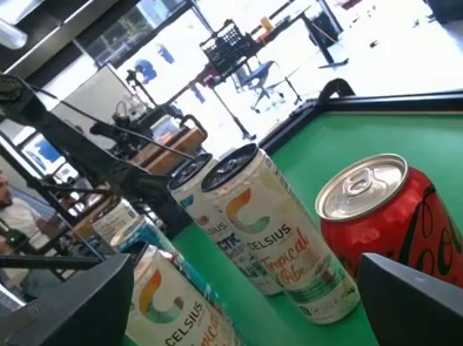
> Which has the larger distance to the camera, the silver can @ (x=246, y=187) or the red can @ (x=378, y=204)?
the silver can
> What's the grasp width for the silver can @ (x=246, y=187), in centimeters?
around 5.3 cm
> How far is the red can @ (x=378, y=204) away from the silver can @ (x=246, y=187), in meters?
around 0.105 m
